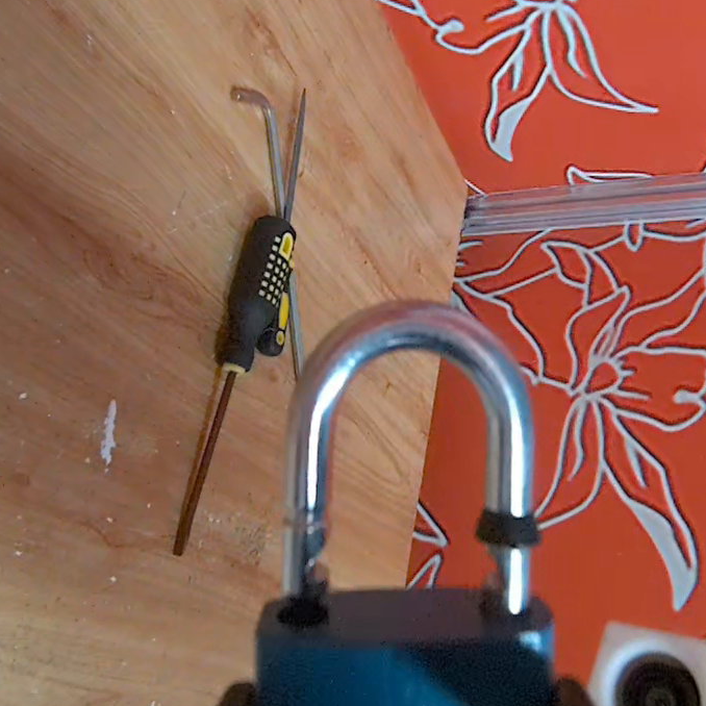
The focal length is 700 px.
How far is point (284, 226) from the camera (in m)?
0.433
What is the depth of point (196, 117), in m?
0.402
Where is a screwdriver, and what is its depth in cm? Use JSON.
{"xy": [258, 323], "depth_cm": 41.6}
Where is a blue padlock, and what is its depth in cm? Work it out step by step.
Location: (404, 683)
Edges: (261, 618), (551, 620)
Apparent size = sqrt((551 - 261)^2 + (620 - 618)^2) = 290 px
Physical size ≈ 3.6 cm
Distance = focal length * physical size / apparent size = 700 * 3.6 / 290 = 8.7 cm
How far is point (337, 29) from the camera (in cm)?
55.1
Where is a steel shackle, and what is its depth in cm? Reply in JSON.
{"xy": [397, 327], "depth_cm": 8.8}
